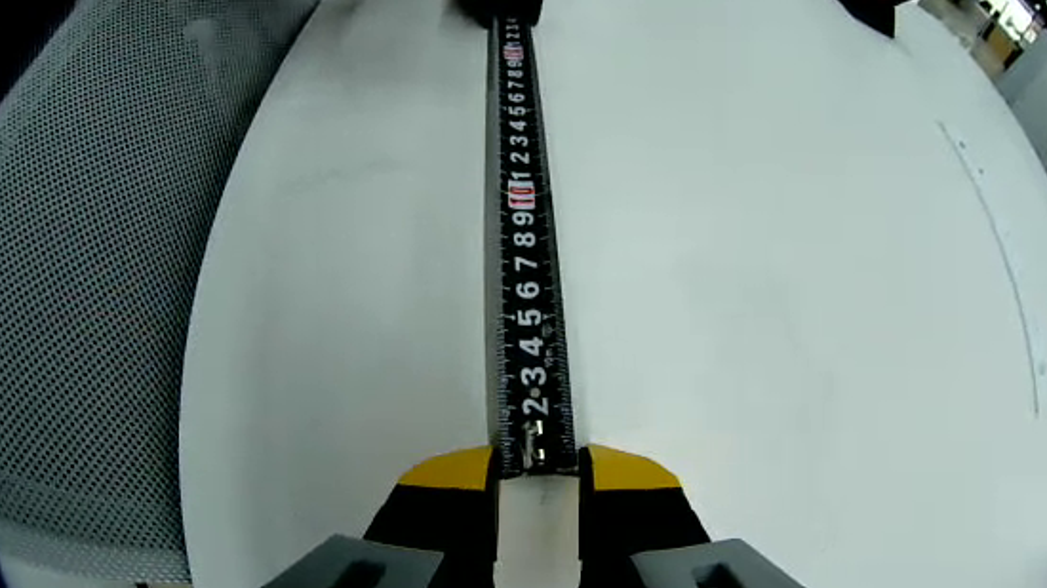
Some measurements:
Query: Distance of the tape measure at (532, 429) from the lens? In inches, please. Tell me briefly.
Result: The tape measure at (532, 429) sits 4.3 in from the camera.
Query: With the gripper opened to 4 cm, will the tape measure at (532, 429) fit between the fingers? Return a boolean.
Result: true
